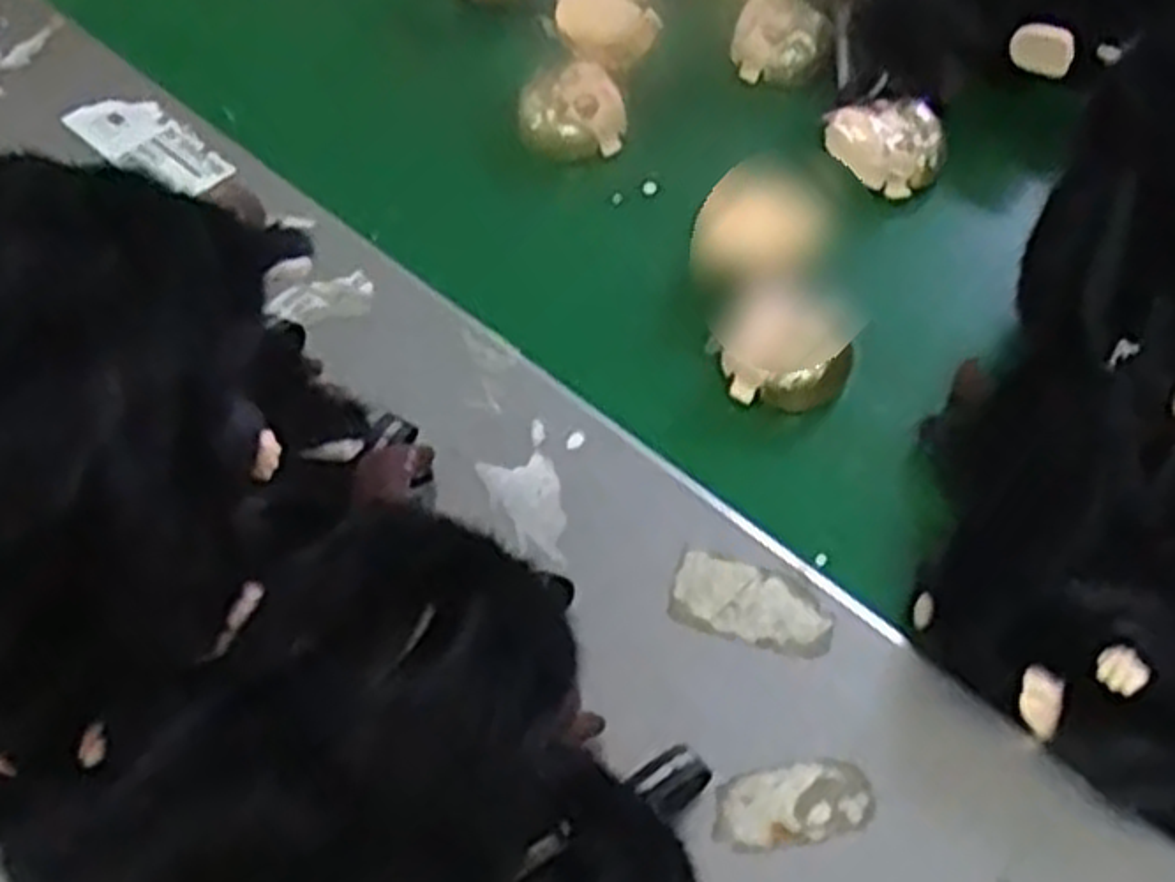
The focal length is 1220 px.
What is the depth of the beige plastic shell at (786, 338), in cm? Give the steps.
Opposite edges: (710, 327), (862, 326)
Actual size ≈ 5.6 cm
Size in the image = √((862 - 710)² + (327 - 326)²) = 152 px
Distance = focal length · actual size / size in the image = 1220 · 5.6 / 152 = 44.9 cm
